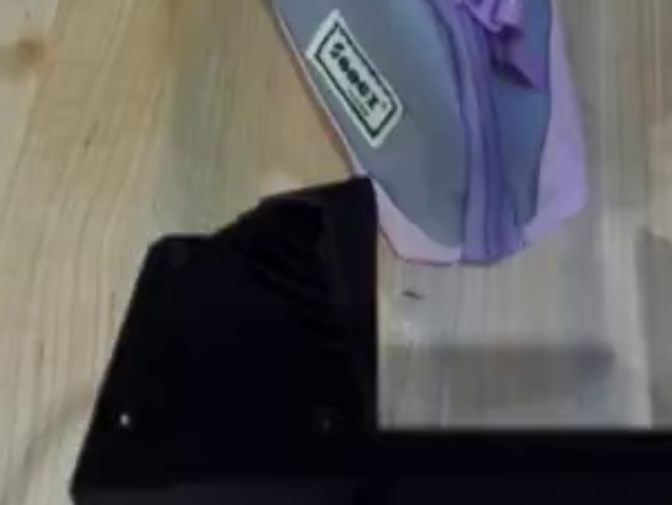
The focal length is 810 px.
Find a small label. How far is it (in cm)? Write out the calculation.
Location: (338, 56)
Opposite edges: (319, 30), (389, 131)
Size in pixels = √((389 - 319)² + (131 - 30)²) = 123 px
Actual size ≈ 3.9 cm
Depth = focal length × actual size / size in pixels = 810 × 3.9 / 123 = 25.7 cm
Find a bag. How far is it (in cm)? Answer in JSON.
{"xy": [427, 36], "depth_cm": 21.4}
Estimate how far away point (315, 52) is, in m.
0.255
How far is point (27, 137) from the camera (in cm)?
29.0
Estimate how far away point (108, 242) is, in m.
0.279
